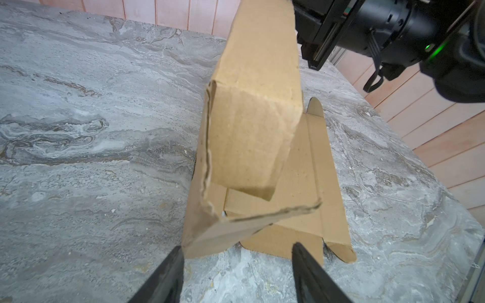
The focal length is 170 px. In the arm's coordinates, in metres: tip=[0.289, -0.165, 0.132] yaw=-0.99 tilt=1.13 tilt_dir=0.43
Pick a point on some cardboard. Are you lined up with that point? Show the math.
Cardboard: pixel (253, 102)
Where the gripper would land, going straight down: (201, 274)
Gap right in the image ≈ -0.009 m, ignoring height (the point only appears right of the landing spot because of the viewpoint)
Gap up in the image ≈ 0.052 m
Image right, in the arm's axes = (cos(yaw), sin(yaw)) = (cos(-0.99), sin(-0.99)) = (0.549, -0.836)
Image up, in the arm's axes = (-sin(yaw), cos(yaw)) = (0.836, 0.549)
Move = gap right × image right + gap up × image up = -0.009 × (0.549, -0.836) + 0.052 × (0.836, 0.549) = (0.039, 0.036) m
Target = tip + move = (0.289, -0.165) + (0.039, 0.036) = (0.328, -0.129) m
Distance to move = √(0.039² + 0.036²) = 0.053 m
Lined up (within 0.02 m)? 0.053 ≥ 0.02, so no
